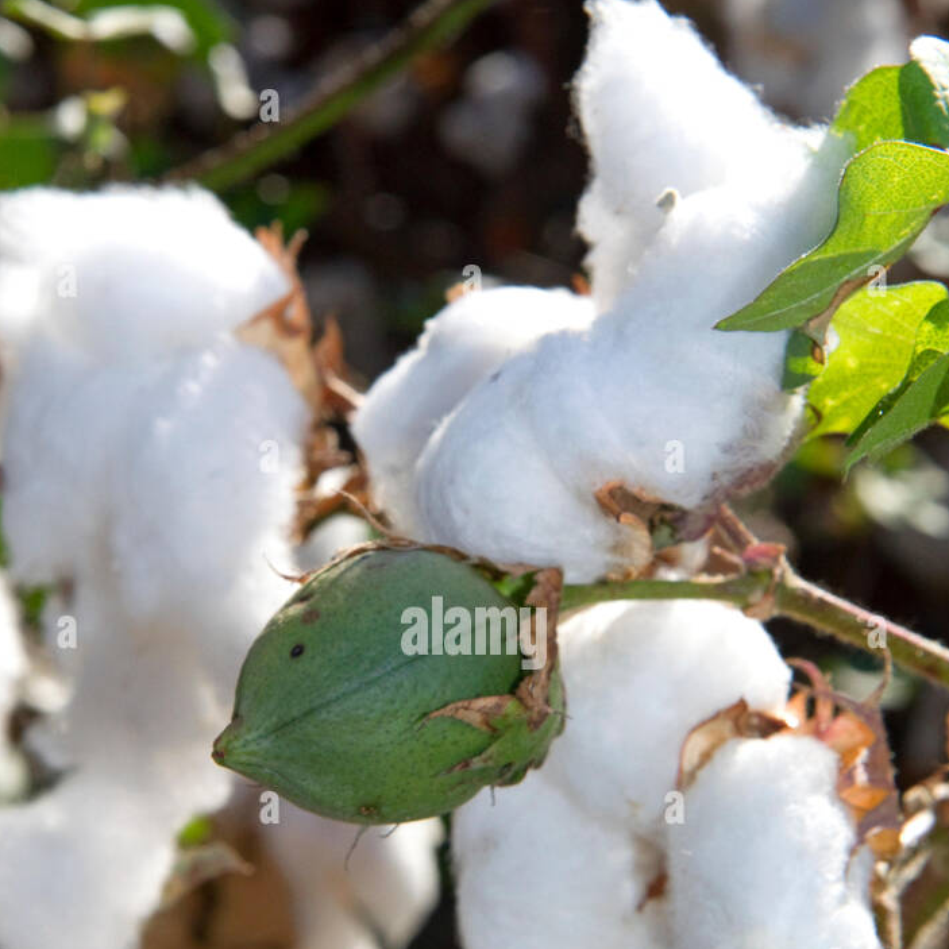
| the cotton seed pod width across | 3.2 cm |
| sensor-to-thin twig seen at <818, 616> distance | 36.7 cm |
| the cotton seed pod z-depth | 33.5 cm |
